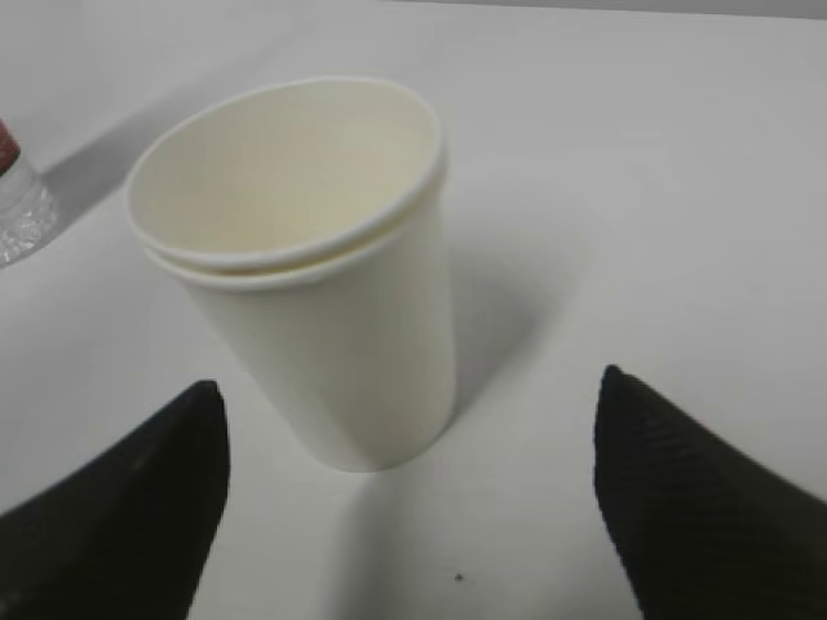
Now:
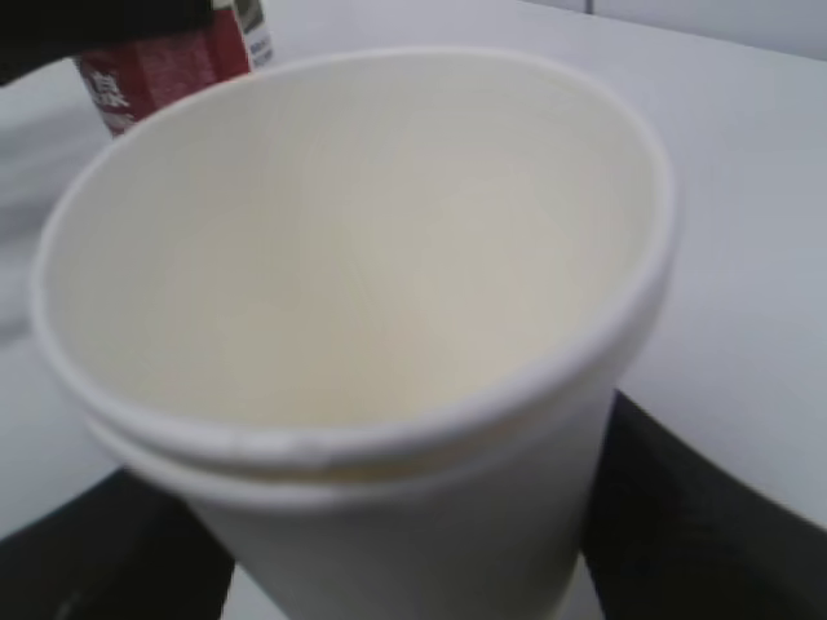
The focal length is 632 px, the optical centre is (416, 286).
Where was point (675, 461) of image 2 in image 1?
on the gripper
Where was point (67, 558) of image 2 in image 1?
on the gripper
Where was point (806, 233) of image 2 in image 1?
[458, 134]
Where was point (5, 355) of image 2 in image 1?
out of view
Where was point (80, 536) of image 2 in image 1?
on the gripper
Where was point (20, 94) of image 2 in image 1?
out of view
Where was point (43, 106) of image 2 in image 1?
out of view
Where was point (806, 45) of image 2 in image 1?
out of view
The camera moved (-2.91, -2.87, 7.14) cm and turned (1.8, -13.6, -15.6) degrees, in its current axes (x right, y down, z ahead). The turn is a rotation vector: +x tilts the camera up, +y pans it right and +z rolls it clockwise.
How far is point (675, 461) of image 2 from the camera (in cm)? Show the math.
Same point in image 1: it moves with the camera, so can't triangulate
Depth by eye: about 8.2 cm
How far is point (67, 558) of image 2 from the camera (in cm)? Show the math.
Same point in image 1: it moves with the camera, so can't triangulate
Depth by eye: about 6.7 cm
